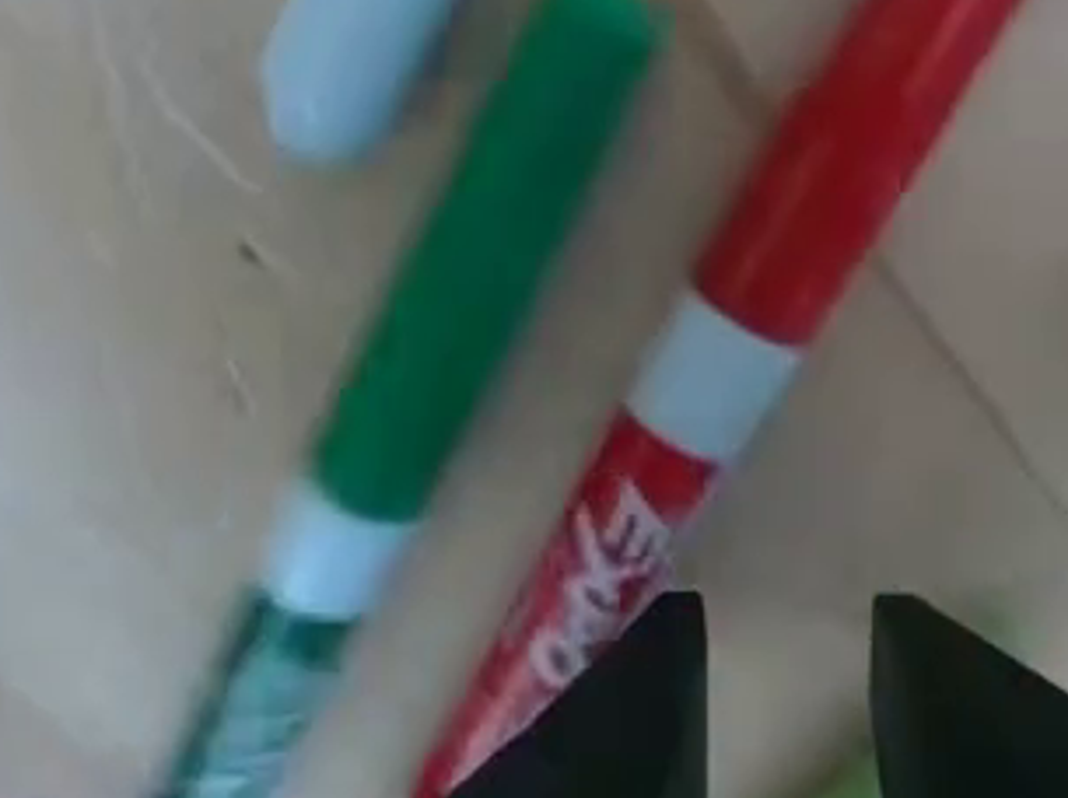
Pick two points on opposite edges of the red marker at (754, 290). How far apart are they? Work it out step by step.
Physical size ≈ 1.1 cm
Edges: (700, 258), (817, 329)
Size in the image = sqrt((817 - 700)^2 + (329 - 258)^2) = 137 px
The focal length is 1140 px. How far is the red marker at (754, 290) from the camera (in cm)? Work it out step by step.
Distance from the camera = focal length * physical size / size in the image = 1140 * 1.1 / 137 = 9.2 cm
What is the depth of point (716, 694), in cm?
11.5
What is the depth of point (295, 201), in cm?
9.3
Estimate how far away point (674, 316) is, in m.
0.10
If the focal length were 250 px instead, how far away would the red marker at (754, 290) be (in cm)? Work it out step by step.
Distance from the camera = focal length * physical size / size in the image = 250 * 1.1 / 137 = 2.0 cm
